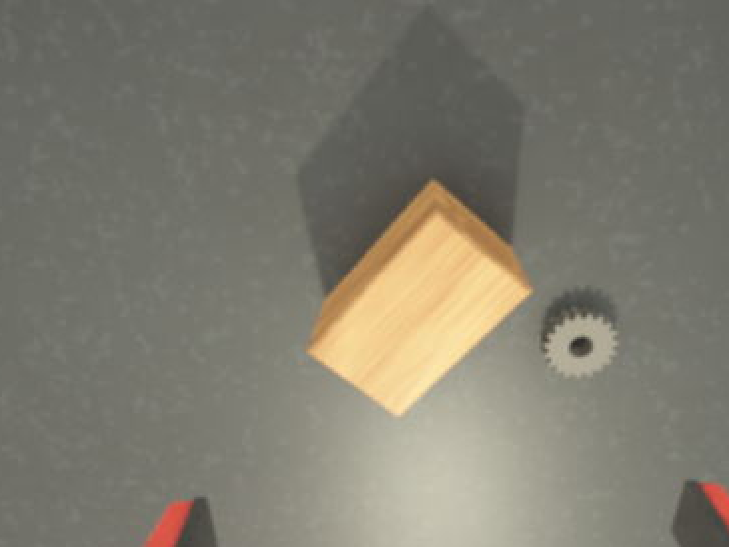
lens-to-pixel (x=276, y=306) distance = 25.7 centimeters
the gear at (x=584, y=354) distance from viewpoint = 24.5 centimeters
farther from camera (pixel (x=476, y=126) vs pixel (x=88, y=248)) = pixel (x=88, y=248)
